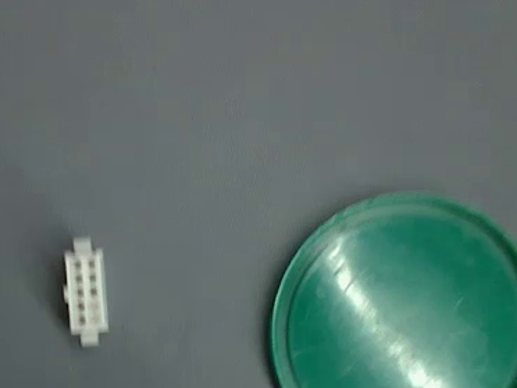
Operator: Suppose the lid is pushed on its left side, camera view. Does it slide toward the terminal?
Robot: no
Operator: Scanning the image right to left, which of the terminal or the lid would the arm reach last?
Robot: the terminal
